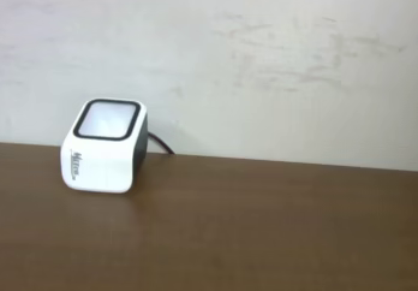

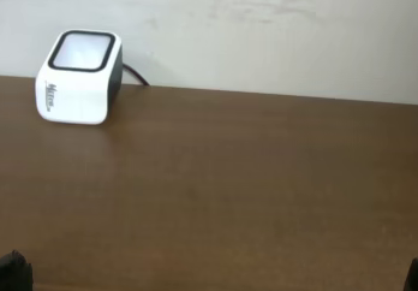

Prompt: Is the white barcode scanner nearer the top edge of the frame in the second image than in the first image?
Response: yes

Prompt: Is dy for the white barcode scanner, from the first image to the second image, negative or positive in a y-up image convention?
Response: positive

